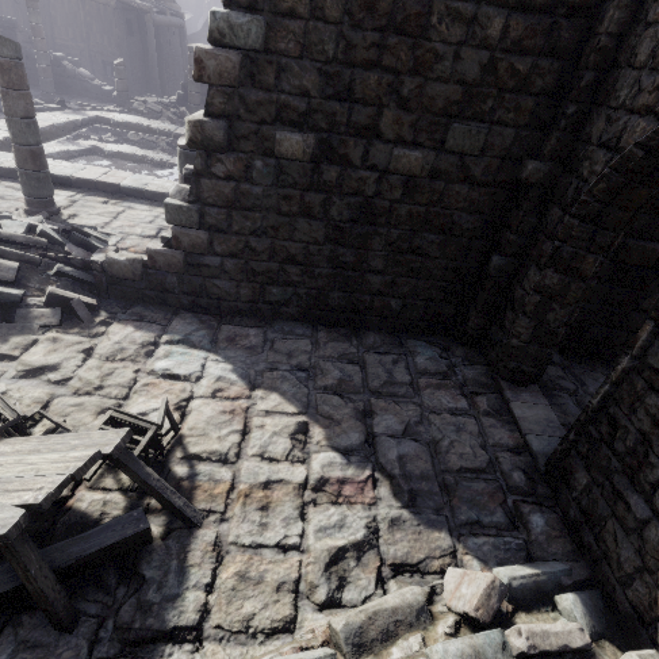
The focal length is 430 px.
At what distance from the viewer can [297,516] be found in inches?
184

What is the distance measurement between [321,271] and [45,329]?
14.8 feet

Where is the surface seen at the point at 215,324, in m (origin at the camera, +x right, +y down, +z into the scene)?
(-2.02, -0.06, 7.72)

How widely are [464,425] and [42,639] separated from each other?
539cm

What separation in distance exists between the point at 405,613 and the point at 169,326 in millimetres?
5665

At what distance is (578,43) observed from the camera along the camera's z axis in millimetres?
5864

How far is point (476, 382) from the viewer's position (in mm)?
7208

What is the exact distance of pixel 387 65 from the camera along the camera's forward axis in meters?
6.06

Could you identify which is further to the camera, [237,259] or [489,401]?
[237,259]

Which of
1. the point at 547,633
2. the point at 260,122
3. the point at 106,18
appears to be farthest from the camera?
the point at 106,18

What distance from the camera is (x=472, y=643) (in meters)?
3.28

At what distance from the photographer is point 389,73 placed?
6112 millimetres

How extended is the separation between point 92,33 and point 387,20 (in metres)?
31.9

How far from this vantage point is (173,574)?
3.97 meters

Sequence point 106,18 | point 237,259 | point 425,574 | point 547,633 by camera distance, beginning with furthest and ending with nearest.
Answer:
point 106,18 → point 237,259 → point 425,574 → point 547,633

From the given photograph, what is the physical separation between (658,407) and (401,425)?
9.83 ft

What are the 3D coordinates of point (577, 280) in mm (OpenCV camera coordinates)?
(3379, -634, 6003)

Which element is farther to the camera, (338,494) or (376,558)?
(338,494)

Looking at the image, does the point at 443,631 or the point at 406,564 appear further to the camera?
the point at 406,564

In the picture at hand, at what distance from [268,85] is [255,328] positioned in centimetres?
369

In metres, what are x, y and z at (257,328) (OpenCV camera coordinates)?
(-1.29, 0.01, 7.78)

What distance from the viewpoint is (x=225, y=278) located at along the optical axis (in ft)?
25.1

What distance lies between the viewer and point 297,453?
17.8ft
